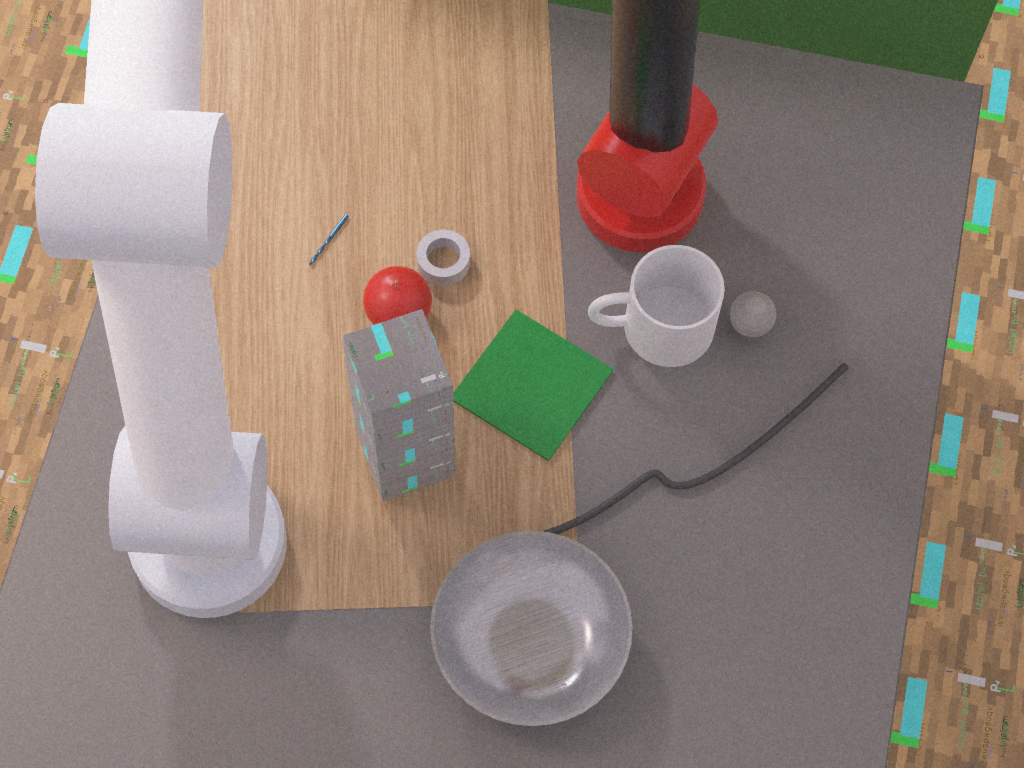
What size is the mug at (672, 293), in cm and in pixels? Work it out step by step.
Physical span ≈ 10.9 cm
Endpoints: (633, 348), (703, 253)
Span in pixels = √((703 - 633)² + (348 - 253)²) = 118 px
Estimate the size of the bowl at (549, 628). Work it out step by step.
Physical span ≈ 17.2 cm
Endpoints: (430, 628), (631, 628)
Span in pixels = 631 - 430 = 201 px
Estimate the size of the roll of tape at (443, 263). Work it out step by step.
Physical span ≈ 5.4 cm
Endpoints: (443, 230), (443, 285)
Span in pixels = 285 - 230 = 55 px
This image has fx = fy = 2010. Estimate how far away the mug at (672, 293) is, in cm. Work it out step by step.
Distance from the camera = focal length × physical span / span in pixels = 2010 × 10.9 / 118 = 185.7 cm
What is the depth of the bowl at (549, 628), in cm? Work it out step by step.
Distance from the camera = focal length × physical span / span in pixels = 2010 × 17.2 / 201 = 172.0 cm
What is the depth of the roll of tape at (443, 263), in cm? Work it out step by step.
Distance from the camera = focal length × physical span / span in pixels = 2010 × 5.4 / 55 = 197.3 cm
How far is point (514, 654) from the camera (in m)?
1.74
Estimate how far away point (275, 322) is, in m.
1.87
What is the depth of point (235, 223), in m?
1.91
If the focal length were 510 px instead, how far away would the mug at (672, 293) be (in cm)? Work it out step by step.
Distance from the camera = focal length × physical span / span in pixels = 510 × 10.9 / 118 = 47.1 cm
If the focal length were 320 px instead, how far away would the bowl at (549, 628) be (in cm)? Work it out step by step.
Distance from the camera = focal length × physical span / span in pixels = 320 × 17.2 / 201 = 27.4 cm
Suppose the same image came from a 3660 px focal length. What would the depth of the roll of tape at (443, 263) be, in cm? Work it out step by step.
Distance from the camera = focal length × physical span / span in pixels = 3660 × 5.4 / 55 = 359.3 cm
